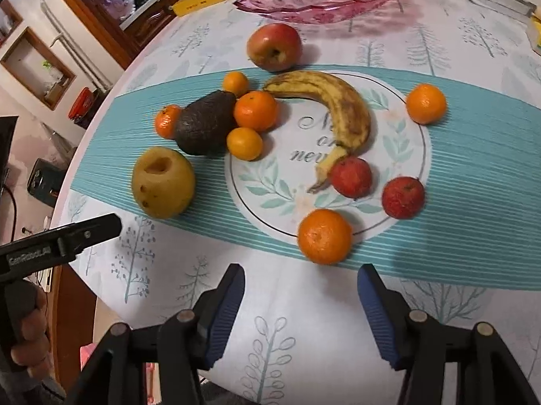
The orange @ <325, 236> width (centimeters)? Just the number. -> 3.9
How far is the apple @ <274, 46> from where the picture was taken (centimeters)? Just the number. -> 23.0
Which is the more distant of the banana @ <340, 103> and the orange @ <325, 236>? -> banana
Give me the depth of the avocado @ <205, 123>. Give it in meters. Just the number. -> 0.211
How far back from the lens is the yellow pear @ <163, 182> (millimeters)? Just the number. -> 190
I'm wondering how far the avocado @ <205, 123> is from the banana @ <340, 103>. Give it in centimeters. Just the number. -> 12.8
